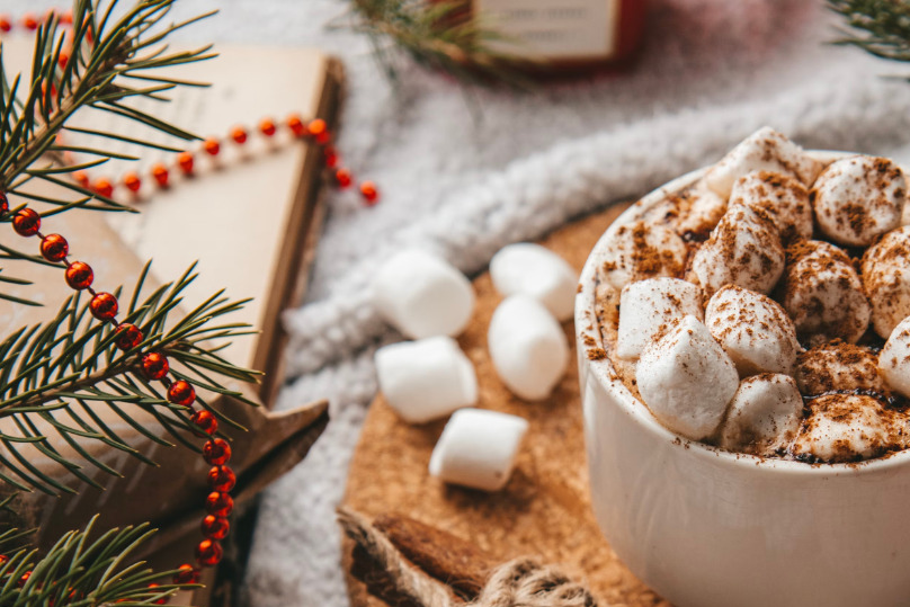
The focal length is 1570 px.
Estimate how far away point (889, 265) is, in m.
0.309
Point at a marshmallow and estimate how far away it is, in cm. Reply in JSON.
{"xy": [686, 380], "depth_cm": 29.0}
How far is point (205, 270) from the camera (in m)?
0.418
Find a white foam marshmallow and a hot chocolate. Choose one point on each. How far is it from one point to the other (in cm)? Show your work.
White foam marshmallow: at (761, 159), depth ≈ 33.2 cm
Hot chocolate: at (813, 305), depth ≈ 30.8 cm
Difference in the image plane ≈ 3.3 cm
Depth difference = 33.2 − 30.8 = 2.4 cm
Distance = √(difference in the image plane² + depth difference²) = √(3.3² + 2.4²) = 4.1 cm
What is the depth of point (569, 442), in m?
0.397
